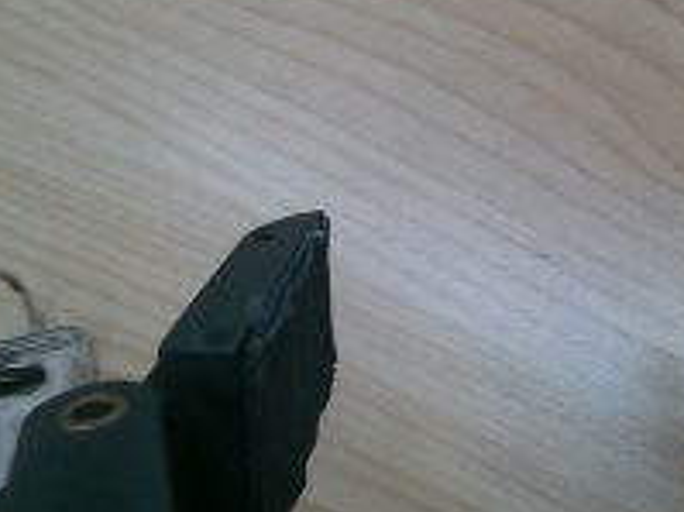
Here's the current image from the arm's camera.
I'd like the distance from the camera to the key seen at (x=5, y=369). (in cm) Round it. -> roughly 14 cm
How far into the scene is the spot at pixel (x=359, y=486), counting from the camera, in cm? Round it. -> roughly 13 cm
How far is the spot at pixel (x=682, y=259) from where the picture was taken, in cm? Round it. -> roughly 13 cm
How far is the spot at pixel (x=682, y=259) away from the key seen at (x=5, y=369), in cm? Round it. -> roughly 12 cm
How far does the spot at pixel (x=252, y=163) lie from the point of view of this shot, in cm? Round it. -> roughly 16 cm
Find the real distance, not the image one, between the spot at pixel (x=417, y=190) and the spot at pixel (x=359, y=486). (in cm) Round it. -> roughly 6 cm
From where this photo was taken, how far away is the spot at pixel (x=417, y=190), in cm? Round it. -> roughly 15 cm
